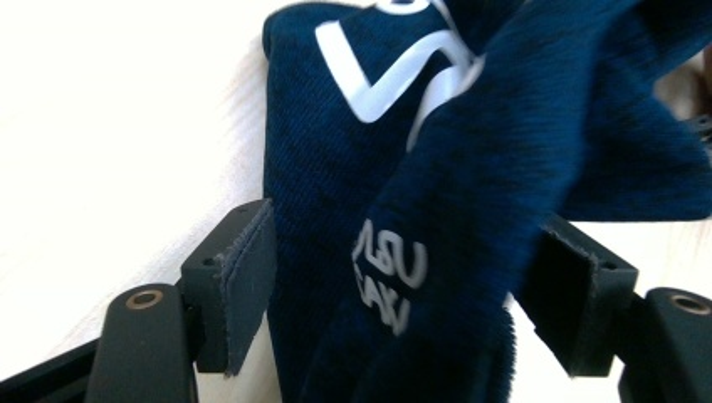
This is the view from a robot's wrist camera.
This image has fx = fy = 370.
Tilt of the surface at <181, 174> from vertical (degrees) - 90°
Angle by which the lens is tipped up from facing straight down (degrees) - 22°
